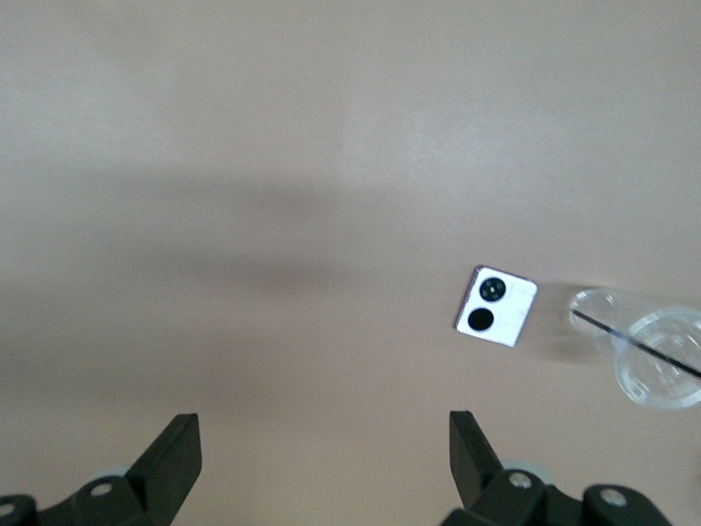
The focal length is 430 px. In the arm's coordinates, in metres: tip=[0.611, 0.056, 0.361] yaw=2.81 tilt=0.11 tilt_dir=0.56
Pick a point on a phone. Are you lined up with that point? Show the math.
Phone: pixel (506, 310)
Going straight down, the gripper lands at: (362, 253)
Error right in the picture ≈ 0.176 m
Error up in the picture ≈ -0.068 m
Picture right, in the arm's axes = (cos(yaw), sin(yaw)) = (cos(2.81), sin(2.81)) = (-0.946, 0.326)
Picture up, in the arm's axes = (-sin(yaw), cos(yaw)) = (-0.326, -0.946)
Move = error right * picture right + error up * picture up = 0.176 * (-0.946, 0.326) + (-0.068) * (-0.326, -0.946) = (-0.144, 0.122) m
New position = tip + move = (0.611, 0.056) + (-0.144, 0.122) = (0.467, 0.178) m
Length of the move = sqrt((-0.144)^2 + 0.122^2) = 0.189 m
Lined up (within 0.02 m)? 0.189 >= 0.02, so no
